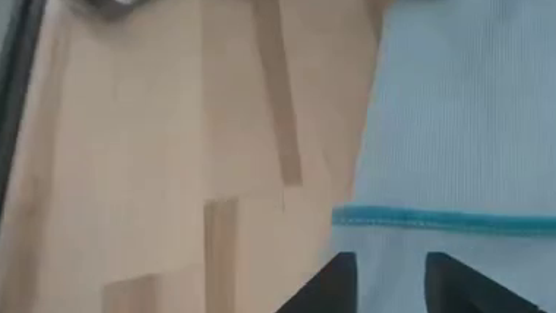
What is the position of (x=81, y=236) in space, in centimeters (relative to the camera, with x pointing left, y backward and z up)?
(8.4, -21.6, -3.5)

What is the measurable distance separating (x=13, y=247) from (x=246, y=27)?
0.150 meters

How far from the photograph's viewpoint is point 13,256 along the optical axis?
0.221 meters

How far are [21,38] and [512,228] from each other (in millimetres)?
288

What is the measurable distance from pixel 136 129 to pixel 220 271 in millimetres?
89

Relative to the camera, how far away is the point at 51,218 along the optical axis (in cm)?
22.6

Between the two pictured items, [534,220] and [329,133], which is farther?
[329,133]

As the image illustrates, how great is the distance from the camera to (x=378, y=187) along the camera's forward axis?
0.185 meters

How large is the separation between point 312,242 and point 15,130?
0.568ft

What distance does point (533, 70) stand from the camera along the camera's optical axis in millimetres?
192

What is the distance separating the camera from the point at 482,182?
0.568 ft

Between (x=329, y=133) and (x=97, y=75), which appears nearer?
(x=329, y=133)

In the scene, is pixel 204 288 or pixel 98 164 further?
pixel 98 164

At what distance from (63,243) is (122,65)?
100 mm

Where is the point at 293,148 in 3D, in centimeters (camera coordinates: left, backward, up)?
(-0.7, -20.7, 0.3)

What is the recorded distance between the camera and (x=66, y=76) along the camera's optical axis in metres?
0.274

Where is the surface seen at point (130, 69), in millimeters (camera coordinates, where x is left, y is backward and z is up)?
(75, -263, 45)

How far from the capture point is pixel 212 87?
0.239 m

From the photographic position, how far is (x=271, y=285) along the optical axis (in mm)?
178

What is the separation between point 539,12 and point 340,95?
9.9 centimetres

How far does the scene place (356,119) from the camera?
0.673 ft

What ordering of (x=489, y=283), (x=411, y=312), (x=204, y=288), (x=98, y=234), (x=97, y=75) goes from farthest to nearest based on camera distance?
(x=97, y=75) > (x=98, y=234) > (x=204, y=288) > (x=411, y=312) > (x=489, y=283)

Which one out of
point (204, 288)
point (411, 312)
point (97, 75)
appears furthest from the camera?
point (97, 75)
